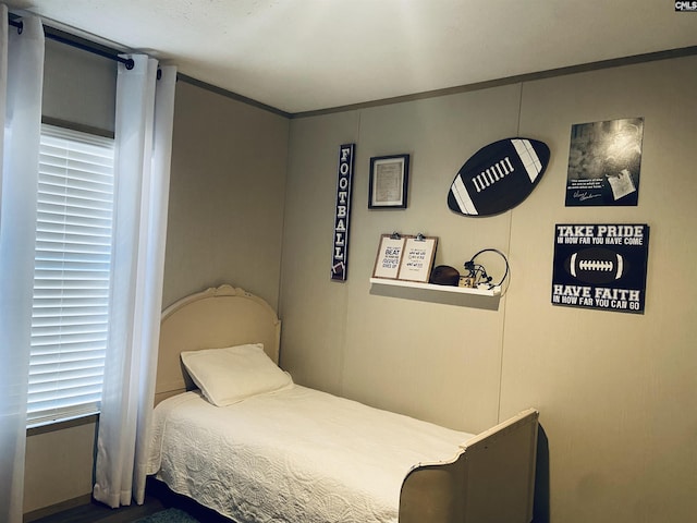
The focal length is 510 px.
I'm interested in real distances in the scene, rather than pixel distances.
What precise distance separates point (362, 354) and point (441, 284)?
0.79 meters

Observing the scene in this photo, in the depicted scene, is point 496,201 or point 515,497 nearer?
point 515,497

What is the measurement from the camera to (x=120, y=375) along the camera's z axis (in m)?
2.71

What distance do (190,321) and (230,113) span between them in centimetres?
137

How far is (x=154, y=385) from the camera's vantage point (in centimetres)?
281

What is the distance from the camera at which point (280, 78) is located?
120 inches

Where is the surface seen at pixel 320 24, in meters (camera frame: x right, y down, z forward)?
(-0.12, -1.05, 2.27)

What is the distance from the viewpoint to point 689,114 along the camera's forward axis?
230cm

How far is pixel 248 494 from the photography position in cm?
243

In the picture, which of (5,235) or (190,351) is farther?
(190,351)

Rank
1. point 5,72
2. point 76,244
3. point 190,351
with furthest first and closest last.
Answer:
point 190,351 → point 76,244 → point 5,72

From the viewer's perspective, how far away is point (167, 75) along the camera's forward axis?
9.32ft

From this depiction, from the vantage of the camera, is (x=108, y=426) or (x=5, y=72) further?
(x=108, y=426)

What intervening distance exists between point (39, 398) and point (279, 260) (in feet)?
5.75

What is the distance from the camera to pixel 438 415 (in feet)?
9.85

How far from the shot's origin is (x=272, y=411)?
293cm

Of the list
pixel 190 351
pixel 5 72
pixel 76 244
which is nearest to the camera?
pixel 5 72

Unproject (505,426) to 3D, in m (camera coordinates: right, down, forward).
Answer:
(0.69, 0.72, 2.26)

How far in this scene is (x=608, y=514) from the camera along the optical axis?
244 cm

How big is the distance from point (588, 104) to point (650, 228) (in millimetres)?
685

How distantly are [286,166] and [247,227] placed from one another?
0.59 metres

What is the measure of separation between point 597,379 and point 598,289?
438 mm

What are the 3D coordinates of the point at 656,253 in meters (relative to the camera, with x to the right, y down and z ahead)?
(1.41, -0.04, 2.36)
